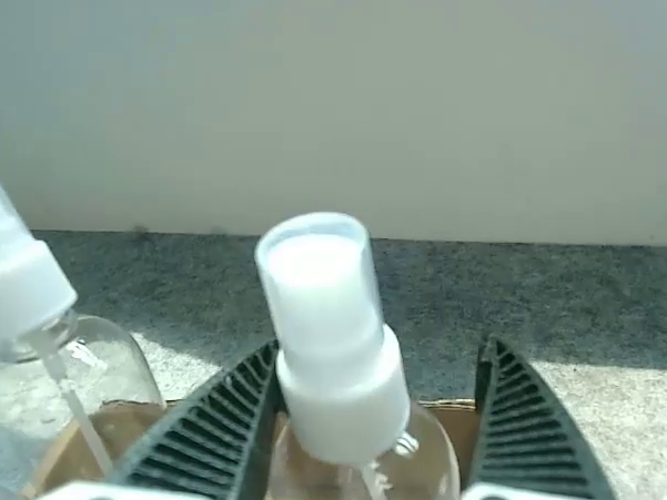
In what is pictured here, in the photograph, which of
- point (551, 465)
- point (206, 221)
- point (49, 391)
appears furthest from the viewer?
point (206, 221)

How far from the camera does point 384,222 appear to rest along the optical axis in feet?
1.081

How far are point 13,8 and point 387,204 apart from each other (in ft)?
0.836

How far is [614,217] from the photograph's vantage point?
11.52 inches

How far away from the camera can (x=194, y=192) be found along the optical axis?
0.351 m

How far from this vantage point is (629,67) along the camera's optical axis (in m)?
0.246

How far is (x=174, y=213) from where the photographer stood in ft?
1.196

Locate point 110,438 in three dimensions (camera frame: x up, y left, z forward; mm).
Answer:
(-51, 60, 138)

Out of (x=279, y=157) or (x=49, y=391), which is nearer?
(x=49, y=391)

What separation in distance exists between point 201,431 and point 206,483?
0.012 metres

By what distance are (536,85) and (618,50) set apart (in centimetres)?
4.0

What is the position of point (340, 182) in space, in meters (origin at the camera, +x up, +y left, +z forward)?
(0.044, -0.004, 0.321)

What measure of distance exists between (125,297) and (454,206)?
211mm

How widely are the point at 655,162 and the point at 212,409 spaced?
27.5 cm

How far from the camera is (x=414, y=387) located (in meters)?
0.231

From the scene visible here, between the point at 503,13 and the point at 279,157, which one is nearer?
the point at 503,13

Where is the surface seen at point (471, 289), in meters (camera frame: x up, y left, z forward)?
(-0.023, -0.078, 0.283)

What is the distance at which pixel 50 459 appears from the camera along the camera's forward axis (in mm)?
123

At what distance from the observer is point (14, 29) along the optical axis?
0.310 meters

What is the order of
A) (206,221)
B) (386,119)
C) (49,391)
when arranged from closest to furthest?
(49,391) → (386,119) → (206,221)

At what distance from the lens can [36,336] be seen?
0.123 meters

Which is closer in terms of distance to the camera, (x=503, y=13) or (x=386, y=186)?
(x=503, y=13)

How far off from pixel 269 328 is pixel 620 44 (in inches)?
9.05
